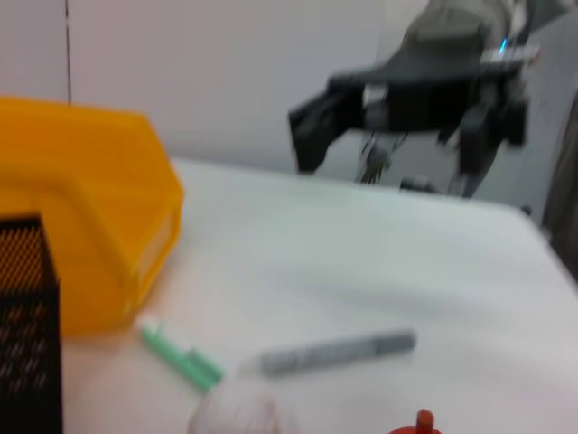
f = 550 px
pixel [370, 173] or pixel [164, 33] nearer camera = pixel [164, 33]
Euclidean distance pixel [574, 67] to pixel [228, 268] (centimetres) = 162
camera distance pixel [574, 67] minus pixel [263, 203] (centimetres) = 108
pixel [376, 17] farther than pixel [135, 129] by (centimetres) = 26
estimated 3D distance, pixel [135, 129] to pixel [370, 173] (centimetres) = 159
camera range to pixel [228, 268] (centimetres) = 47
